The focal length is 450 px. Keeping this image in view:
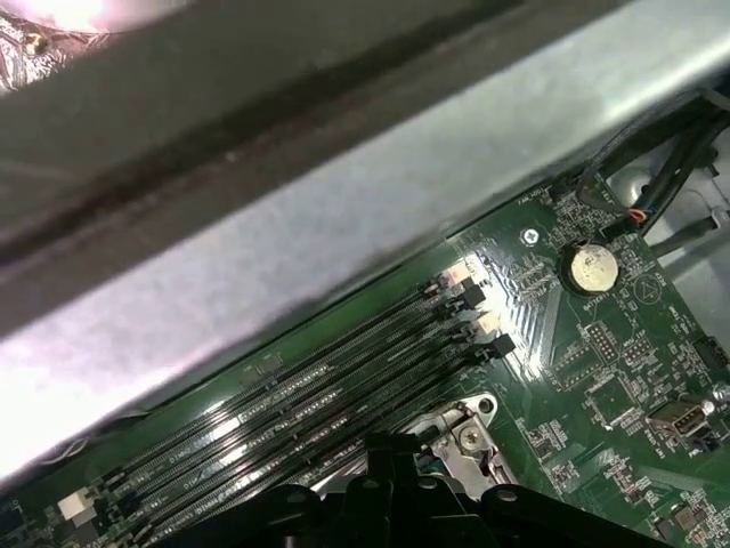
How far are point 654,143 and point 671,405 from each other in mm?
122

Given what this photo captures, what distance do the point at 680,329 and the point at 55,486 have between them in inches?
9.90

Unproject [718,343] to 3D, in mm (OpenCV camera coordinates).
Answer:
(144, 26, 182)

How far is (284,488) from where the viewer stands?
11.1 cm

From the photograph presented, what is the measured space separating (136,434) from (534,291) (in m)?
0.163

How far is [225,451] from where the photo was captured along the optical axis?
0.544 ft

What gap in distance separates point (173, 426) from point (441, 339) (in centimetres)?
10.6

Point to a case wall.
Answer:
(343, 228)

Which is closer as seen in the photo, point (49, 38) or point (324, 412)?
point (324, 412)

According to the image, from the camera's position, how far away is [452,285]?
6.53 inches

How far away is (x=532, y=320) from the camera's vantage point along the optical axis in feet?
0.599

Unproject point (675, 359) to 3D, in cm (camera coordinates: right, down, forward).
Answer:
(12.9, 3.3, 18.6)

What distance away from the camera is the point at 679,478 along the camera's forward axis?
0.179 metres

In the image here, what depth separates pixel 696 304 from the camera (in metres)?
0.204

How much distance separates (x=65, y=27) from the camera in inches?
7.76

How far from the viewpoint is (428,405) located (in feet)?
0.567

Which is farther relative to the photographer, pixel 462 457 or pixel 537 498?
pixel 462 457

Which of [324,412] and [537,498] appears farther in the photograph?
[324,412]
